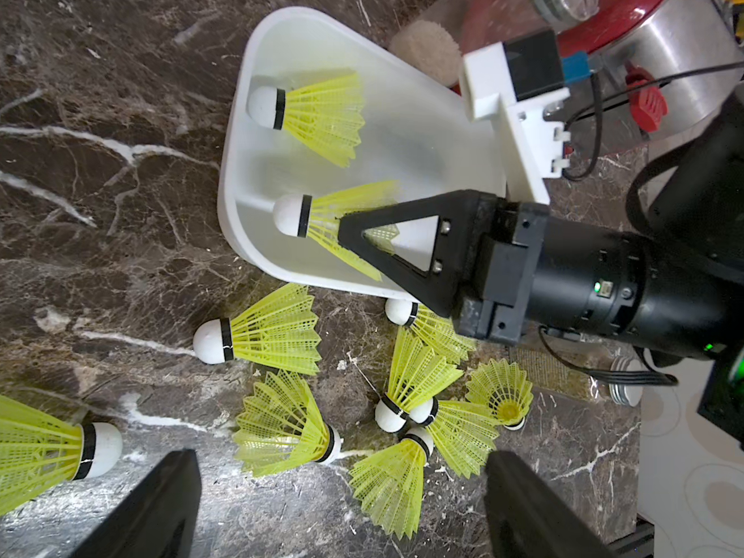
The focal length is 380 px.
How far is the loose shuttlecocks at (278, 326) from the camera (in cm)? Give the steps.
True size ~ 6.7 cm
Edges: (212, 319), (314, 330)
Size in the image = sqrt((314 - 212)**2 + (330 - 319)**2) = 103 px
Depth = focal length * true size / size in the image = 380 * 6.7 / 103 = 24.7 cm
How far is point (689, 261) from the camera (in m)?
0.170
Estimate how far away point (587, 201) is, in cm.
56.0
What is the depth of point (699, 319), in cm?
17.5
